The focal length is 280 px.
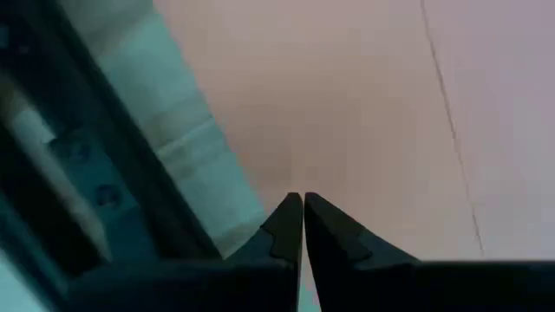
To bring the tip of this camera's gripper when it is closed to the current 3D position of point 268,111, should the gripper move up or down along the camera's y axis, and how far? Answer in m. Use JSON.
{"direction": "up", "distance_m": 0.038}

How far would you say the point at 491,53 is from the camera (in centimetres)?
10.2

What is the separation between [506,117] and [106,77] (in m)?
0.16

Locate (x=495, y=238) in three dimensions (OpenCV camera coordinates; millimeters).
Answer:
(91, 34, 117)

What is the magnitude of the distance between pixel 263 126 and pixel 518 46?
0.322ft

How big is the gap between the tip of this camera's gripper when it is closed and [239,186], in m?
0.03

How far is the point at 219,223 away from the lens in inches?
5.10

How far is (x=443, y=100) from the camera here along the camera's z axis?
10.7cm

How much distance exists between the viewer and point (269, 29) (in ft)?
0.35

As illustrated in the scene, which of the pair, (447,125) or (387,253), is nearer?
(387,253)

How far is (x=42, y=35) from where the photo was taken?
3.94 inches

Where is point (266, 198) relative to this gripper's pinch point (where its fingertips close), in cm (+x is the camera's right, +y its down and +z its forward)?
(-1.6, -0.1, 1.5)

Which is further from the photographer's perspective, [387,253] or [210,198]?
[210,198]

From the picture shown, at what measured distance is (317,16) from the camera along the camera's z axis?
0.10m

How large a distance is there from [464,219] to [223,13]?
129 millimetres

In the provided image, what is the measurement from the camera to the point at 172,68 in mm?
116

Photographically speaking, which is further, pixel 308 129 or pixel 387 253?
pixel 308 129

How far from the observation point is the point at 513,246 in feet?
0.38

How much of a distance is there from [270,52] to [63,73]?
76mm

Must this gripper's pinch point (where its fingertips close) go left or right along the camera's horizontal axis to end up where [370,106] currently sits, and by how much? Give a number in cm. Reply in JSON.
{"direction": "right", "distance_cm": 2.6}

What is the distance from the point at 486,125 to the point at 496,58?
0.02 m

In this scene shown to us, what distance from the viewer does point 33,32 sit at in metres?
0.10

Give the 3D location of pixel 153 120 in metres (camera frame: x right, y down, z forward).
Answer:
(-0.055, -0.016, 0.122)

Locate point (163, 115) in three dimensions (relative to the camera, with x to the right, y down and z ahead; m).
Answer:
(-0.050, -0.018, 0.121)
